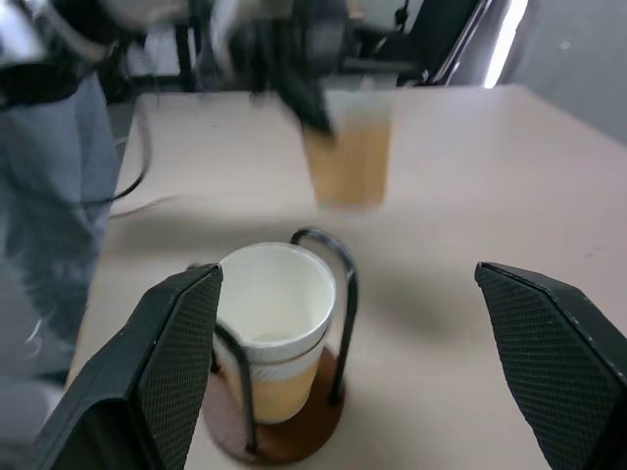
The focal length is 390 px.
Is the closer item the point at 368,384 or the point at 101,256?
the point at 368,384

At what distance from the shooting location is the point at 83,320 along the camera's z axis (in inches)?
12.75

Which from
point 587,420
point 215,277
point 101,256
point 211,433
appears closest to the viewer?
point 587,420

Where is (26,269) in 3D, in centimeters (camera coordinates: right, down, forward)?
(-62.1, 7.7, 84.3)

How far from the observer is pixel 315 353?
0.209 meters

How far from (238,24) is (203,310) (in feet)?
0.740

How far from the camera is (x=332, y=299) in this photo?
0.206 m

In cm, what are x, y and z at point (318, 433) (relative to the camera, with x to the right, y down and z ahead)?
(0.7, 13.0, 25.2)

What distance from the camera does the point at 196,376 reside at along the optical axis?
8.1 centimetres

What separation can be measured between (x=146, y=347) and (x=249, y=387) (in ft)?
0.502

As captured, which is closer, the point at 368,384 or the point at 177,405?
the point at 177,405

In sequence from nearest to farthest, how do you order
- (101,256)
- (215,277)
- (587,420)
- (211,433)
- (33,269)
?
(587,420)
(215,277)
(211,433)
(101,256)
(33,269)

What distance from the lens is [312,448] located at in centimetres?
24.5

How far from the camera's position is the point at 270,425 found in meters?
0.253

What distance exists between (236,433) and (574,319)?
0.237m

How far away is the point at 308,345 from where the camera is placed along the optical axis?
19.2cm

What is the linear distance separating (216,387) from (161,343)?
0.754 ft

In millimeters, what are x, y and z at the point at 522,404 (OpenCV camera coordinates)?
(46, 37, 82)

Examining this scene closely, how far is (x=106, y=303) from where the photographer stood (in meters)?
0.338

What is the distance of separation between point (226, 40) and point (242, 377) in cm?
21.1

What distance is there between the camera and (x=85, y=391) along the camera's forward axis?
57 millimetres

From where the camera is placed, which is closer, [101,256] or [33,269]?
[101,256]
